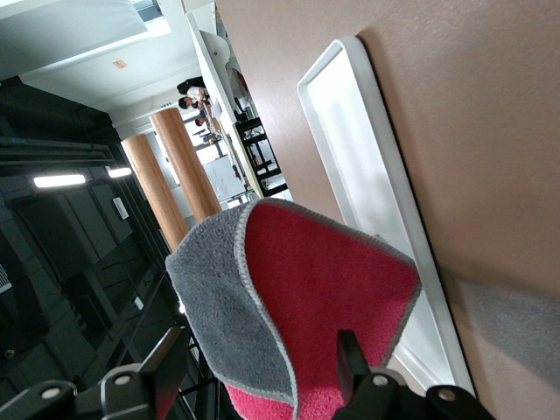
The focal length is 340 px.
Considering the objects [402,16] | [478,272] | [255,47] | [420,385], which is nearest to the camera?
[402,16]

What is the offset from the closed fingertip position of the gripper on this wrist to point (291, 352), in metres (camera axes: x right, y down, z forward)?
(0.015, 0.006, 0.002)

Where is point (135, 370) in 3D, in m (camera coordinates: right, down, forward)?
(-0.051, 0.054, 0.117)

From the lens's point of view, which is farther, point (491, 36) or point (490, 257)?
point (490, 257)

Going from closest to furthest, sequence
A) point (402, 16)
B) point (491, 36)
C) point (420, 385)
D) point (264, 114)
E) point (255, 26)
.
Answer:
point (491, 36)
point (402, 16)
point (420, 385)
point (255, 26)
point (264, 114)

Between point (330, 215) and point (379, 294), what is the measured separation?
0.577 ft

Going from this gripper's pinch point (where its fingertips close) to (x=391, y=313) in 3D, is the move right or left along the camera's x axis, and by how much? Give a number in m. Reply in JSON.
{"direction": "right", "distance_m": 0.067}

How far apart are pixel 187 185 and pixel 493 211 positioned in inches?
5.20

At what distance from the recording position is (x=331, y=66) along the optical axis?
18.8cm

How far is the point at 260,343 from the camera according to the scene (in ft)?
0.569

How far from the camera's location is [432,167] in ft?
0.449

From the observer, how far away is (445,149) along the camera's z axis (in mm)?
124

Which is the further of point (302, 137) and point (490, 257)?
point (302, 137)

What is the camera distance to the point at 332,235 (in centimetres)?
17.5

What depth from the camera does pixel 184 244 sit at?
0.168m

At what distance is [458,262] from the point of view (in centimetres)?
14.8

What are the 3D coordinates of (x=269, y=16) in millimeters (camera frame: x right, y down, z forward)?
(-10, -153, 261)

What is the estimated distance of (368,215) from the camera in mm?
232

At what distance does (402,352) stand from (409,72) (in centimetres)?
23.0

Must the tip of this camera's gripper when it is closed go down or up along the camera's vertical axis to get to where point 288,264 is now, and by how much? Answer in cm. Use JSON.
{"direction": "up", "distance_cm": 3.7}

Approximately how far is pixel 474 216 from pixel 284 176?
1.369 ft

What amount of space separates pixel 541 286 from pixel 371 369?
61 mm

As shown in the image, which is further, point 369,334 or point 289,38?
point 289,38

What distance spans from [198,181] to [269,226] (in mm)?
43

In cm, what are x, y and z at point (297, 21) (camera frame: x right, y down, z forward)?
(0.9, -12.0, 21.0)

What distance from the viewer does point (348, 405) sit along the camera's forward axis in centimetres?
9.1

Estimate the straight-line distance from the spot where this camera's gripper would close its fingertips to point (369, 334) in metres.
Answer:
0.057
